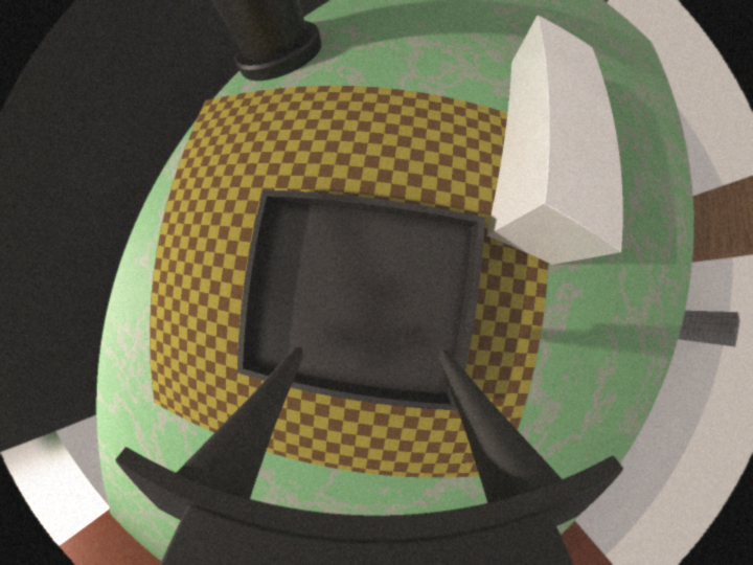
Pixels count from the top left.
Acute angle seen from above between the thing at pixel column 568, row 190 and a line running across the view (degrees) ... 72°
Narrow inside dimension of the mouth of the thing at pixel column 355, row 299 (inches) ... 4.5 inches
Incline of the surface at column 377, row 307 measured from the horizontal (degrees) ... 0°
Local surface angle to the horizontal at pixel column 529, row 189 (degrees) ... 90°
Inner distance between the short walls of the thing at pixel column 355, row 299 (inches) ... 5.4 inches
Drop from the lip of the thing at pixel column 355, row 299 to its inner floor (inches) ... 0.5 inches
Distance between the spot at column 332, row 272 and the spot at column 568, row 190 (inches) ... 5.7 inches
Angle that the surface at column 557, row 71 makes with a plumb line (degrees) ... 90°
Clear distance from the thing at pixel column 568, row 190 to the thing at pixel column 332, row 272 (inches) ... 0.3 inches
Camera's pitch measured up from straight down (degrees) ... 2°
